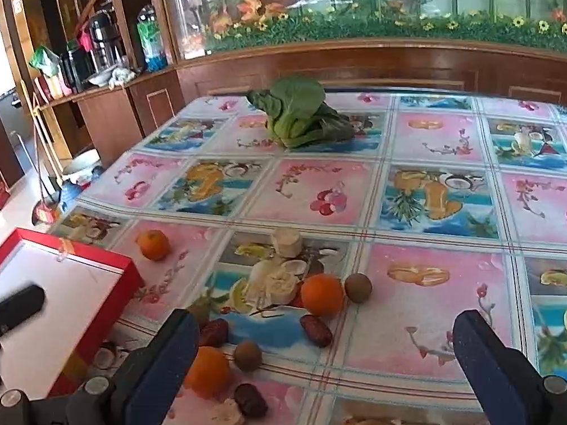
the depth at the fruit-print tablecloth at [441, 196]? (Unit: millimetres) 363mm.
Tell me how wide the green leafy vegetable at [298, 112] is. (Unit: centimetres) 9.1cm.
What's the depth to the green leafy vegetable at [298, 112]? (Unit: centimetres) 44.8cm.
